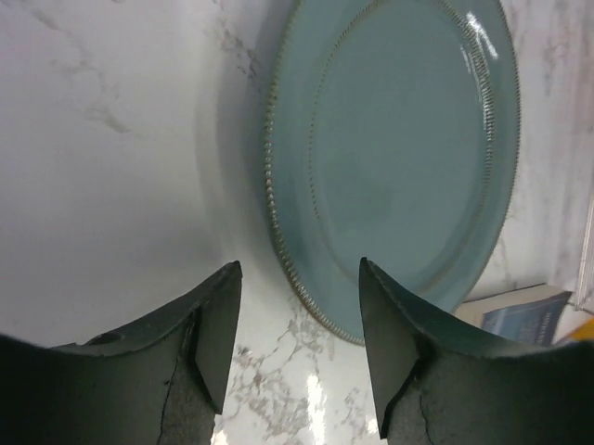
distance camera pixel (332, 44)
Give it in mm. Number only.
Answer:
163
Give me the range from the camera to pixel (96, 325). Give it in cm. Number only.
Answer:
12.8
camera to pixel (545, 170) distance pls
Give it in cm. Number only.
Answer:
36.4
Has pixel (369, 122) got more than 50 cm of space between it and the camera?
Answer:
No.
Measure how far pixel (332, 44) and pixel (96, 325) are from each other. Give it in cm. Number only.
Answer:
15.0
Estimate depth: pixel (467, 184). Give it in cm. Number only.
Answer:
25.5
